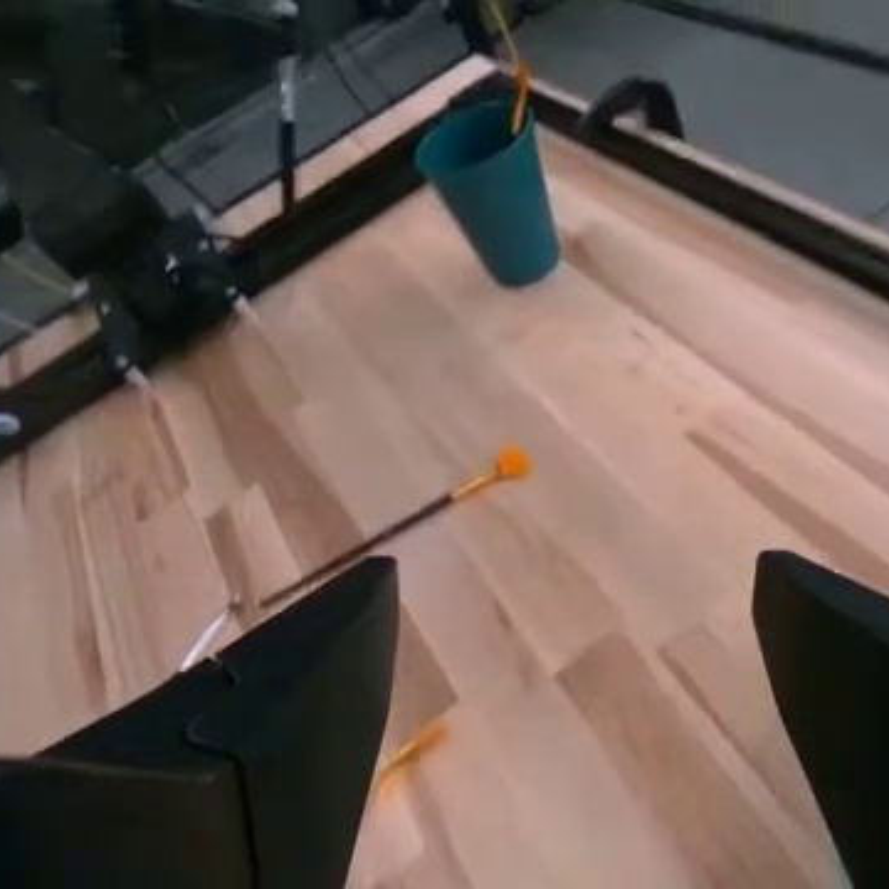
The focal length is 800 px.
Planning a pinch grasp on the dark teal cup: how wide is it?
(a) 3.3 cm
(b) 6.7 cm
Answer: b
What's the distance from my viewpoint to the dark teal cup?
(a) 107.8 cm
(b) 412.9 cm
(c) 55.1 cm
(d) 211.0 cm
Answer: c
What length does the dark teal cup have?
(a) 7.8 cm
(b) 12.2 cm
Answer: b
